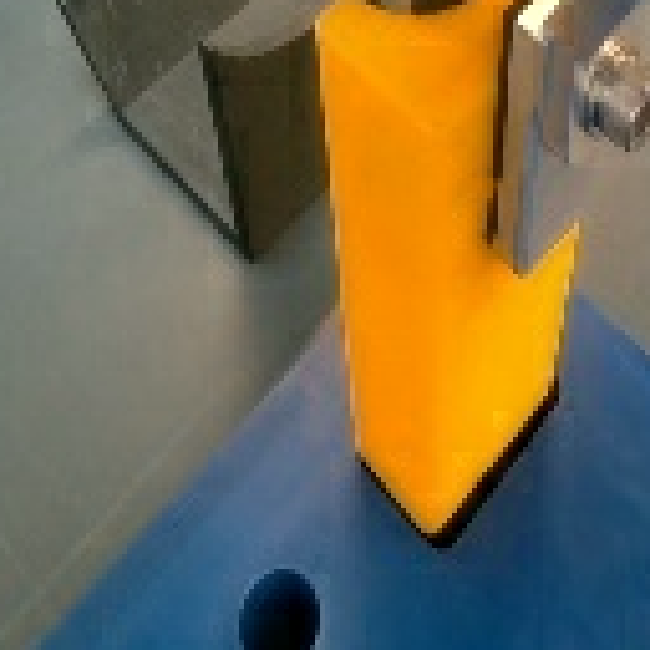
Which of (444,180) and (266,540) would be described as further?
(266,540)

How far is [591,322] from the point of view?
8.56 inches

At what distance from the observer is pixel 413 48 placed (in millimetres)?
126

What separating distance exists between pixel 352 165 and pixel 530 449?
0.091 meters

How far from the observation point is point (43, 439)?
273 mm

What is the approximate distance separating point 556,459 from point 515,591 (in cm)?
3.0

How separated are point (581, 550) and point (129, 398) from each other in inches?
6.16

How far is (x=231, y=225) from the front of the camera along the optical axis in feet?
0.980

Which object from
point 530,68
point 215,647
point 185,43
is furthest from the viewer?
point 185,43

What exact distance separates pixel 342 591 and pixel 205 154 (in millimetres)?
166

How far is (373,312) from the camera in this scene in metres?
0.159

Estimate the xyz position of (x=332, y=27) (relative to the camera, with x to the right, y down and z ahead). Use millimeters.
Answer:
(2, -36, 131)

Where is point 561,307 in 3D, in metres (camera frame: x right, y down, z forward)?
(0.055, -0.003, 0.179)

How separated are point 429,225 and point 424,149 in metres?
0.012

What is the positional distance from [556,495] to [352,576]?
53 mm

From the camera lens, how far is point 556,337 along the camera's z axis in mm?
185

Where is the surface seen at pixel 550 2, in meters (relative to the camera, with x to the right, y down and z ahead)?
(0.033, -0.035, 0.113)

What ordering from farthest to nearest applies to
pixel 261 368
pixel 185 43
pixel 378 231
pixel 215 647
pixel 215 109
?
pixel 185 43 → pixel 261 368 → pixel 215 109 → pixel 215 647 → pixel 378 231

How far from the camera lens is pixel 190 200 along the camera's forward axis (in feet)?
1.025

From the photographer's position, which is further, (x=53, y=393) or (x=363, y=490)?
(x=53, y=393)

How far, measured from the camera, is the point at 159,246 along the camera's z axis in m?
0.304

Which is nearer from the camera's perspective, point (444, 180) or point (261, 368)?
point (444, 180)

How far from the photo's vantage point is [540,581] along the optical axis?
0.613ft
